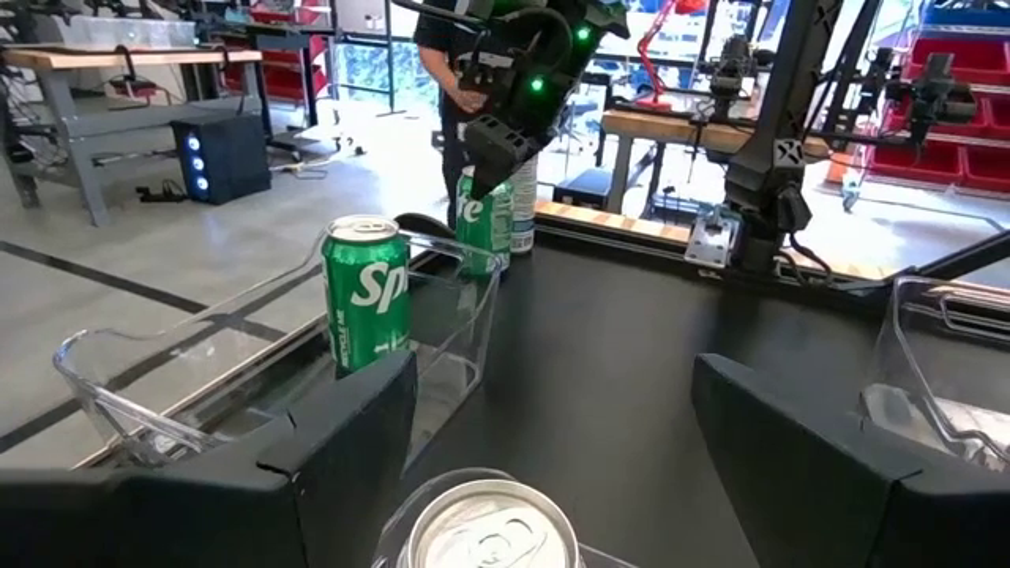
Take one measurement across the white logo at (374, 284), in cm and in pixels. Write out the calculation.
True size ≈ 3.3 cm
Opposite edges: (359, 279), (400, 293)
Size in pixels = √((400 - 359)² + (293 - 279)²) = 43 px
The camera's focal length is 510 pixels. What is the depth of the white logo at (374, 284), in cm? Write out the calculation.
Depth = focal length × true size / size in pixels = 510 × 3.3 / 43 = 39.1 cm
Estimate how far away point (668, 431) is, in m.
0.401
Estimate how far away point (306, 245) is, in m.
2.631
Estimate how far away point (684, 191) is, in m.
3.119
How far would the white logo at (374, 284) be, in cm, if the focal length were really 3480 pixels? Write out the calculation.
Depth = focal length × true size / size in pixels = 3480 × 3.3 / 43 = 267.1 cm
